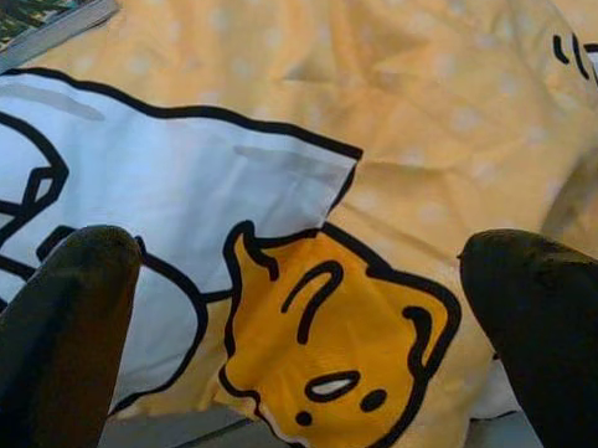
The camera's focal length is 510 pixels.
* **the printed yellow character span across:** 3.9in
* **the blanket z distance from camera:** 9.8in
